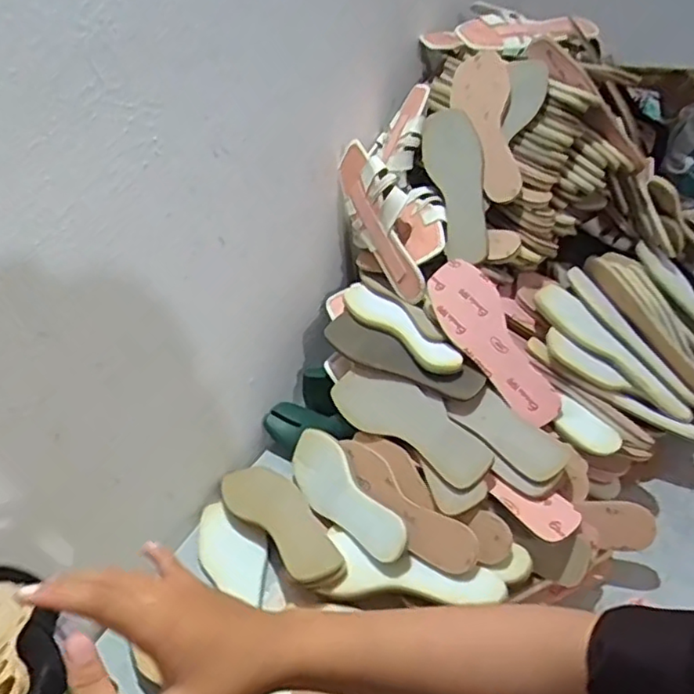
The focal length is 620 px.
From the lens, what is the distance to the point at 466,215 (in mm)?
836

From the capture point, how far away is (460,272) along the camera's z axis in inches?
31.73

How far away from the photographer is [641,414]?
0.77m

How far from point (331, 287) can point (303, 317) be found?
88 millimetres

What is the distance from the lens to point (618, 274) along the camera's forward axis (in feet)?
2.77

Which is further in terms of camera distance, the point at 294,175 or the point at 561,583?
the point at 294,175

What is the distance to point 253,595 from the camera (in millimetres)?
743

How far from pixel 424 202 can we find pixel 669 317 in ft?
1.19

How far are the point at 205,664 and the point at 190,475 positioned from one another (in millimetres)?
466

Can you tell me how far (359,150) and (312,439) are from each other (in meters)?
0.40

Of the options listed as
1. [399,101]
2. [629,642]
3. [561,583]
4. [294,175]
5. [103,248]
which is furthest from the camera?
[399,101]

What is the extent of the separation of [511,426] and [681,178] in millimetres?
741

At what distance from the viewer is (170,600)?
0.37m

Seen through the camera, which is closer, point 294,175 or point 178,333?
point 178,333

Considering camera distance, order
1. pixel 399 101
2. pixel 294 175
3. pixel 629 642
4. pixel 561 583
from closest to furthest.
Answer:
pixel 629 642, pixel 561 583, pixel 294 175, pixel 399 101

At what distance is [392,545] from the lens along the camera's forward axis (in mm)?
667

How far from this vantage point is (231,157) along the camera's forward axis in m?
0.70

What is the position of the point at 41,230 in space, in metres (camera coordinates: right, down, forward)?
(-0.260, -0.099, 0.530)

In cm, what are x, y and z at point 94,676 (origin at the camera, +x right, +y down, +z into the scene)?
(-12.4, 16.2, 30.6)

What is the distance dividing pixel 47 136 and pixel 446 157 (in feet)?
1.69

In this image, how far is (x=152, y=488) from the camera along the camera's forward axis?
2.430 feet

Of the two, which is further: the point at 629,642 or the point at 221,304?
the point at 221,304

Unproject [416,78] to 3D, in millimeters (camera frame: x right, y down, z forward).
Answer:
(114, -441, 1024)
